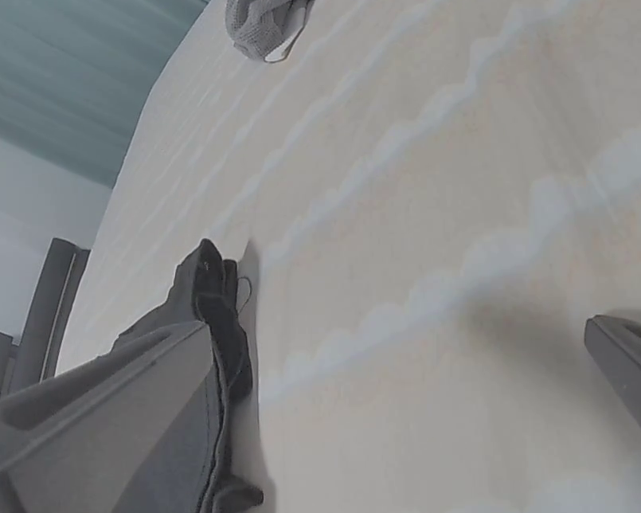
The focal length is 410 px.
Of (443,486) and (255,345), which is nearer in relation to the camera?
(443,486)

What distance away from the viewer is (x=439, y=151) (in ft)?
0.520

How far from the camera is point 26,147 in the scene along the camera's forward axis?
91.40 inches

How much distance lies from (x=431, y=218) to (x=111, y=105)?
2.329 meters

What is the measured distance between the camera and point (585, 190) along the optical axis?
0.105m

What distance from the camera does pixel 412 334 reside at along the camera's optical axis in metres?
0.150

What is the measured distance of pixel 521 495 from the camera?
0.337ft

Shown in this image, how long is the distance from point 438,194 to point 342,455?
0.108m

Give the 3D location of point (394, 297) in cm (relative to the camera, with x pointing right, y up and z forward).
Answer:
(2.8, -1.6, 16.2)

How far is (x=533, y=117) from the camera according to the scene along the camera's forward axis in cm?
12.4

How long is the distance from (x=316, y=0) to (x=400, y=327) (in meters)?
0.323

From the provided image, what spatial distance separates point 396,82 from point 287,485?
0.655 ft

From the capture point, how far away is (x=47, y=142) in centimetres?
227.7

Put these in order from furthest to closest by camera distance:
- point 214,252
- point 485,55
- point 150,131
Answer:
point 150,131 → point 214,252 → point 485,55

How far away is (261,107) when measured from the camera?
0.350 m

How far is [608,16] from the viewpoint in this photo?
0.334 ft

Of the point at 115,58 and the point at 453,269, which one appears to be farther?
the point at 115,58

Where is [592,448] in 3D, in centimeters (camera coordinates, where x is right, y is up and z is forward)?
(6.4, -5.2, 9.1)

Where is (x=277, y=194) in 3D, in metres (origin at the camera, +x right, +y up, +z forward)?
(-0.028, 0.039, 0.270)

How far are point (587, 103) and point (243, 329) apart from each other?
0.212m

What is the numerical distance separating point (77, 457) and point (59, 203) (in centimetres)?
287.0

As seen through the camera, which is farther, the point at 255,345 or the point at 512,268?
the point at 255,345

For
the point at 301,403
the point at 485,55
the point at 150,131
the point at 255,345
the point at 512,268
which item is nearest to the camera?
the point at 512,268
